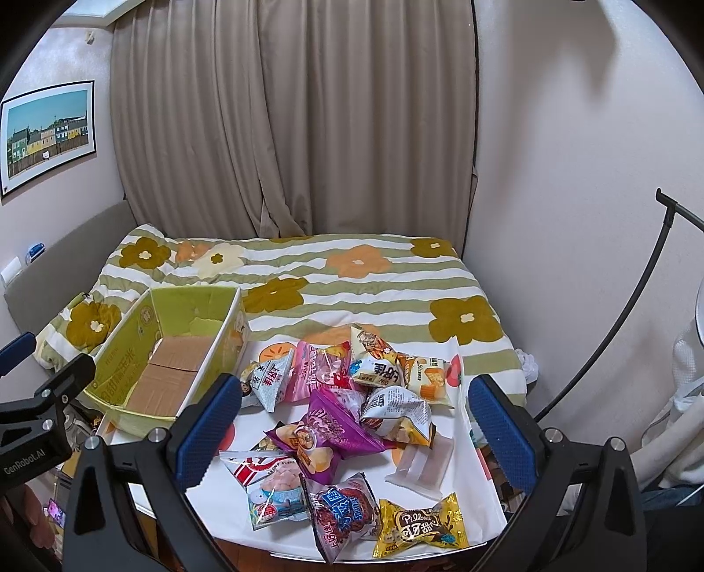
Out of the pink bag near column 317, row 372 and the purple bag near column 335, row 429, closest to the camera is the purple bag.
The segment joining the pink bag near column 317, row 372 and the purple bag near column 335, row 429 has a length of 0.121 m.
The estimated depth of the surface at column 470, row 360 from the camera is 0.707 m.
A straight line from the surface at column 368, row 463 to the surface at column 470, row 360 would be 0.488 m long.
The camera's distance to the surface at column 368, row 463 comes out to 0.340 m.
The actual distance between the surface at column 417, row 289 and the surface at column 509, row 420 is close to 0.943 m.
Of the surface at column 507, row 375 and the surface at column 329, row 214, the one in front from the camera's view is the surface at column 507, row 375.
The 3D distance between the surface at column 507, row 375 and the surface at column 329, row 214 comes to 1.281 m.
